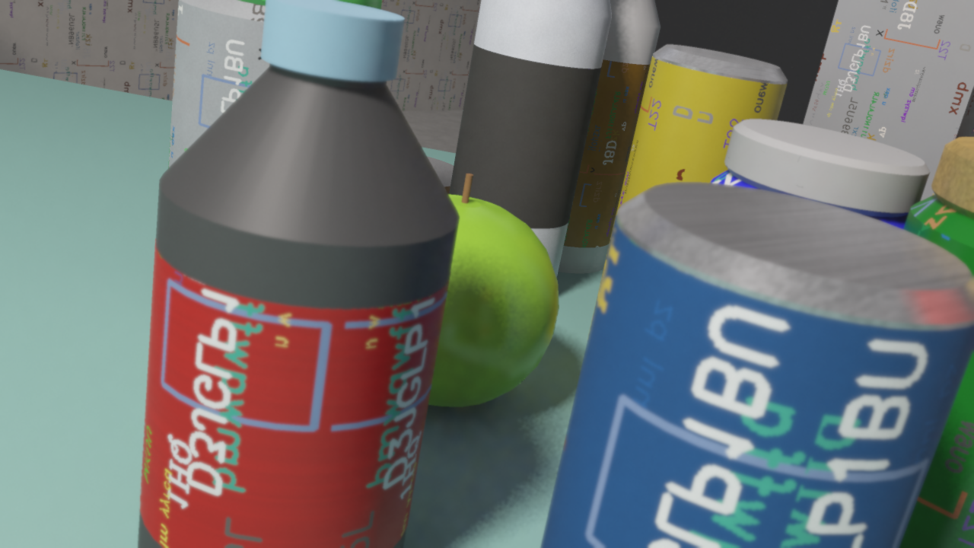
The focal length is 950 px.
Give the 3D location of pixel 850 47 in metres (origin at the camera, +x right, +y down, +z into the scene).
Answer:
(0.143, -0.089, 0.372)

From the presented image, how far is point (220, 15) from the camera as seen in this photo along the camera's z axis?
1.089ft

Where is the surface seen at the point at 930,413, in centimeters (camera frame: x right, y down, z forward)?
(7.2, 2.3, 15.5)

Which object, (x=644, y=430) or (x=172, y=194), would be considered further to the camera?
(x=172, y=194)

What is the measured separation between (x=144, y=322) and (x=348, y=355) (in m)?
0.20

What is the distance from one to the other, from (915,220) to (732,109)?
0.399 ft

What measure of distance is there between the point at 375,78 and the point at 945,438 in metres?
0.16

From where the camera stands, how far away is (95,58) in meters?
3.15

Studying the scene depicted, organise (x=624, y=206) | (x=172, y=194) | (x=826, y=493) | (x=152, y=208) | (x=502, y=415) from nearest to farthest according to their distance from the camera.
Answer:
(x=826, y=493) → (x=624, y=206) → (x=172, y=194) → (x=502, y=415) → (x=152, y=208)

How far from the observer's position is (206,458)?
20.8cm

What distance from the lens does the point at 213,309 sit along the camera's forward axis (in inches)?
7.76

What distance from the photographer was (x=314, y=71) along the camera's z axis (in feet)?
0.65

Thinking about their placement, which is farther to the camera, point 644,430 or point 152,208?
point 152,208

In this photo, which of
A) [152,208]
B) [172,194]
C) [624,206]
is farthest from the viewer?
[152,208]

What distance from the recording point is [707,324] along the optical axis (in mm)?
150

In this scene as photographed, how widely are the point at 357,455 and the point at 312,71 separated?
3.34 inches

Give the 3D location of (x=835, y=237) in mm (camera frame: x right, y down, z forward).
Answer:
(63, -7, 170)

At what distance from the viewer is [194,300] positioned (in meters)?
0.20

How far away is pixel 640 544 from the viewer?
0.17 meters

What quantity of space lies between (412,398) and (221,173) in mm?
67

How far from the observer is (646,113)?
37.2 cm
